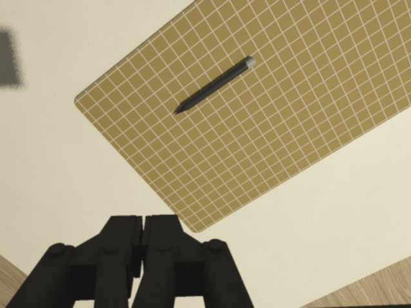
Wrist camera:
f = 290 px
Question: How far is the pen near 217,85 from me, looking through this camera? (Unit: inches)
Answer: Roughly 13.6 inches.

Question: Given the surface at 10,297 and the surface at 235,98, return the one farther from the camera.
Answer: The surface at 10,297.

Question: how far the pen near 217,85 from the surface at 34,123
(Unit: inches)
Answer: Roughly 9.2 inches.

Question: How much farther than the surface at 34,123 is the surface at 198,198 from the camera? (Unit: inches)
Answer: Roughly 2.8 inches.

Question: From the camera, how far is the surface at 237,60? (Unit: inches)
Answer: Roughly 13.6 inches.

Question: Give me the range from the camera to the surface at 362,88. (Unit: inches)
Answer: Roughly 14.9 inches.

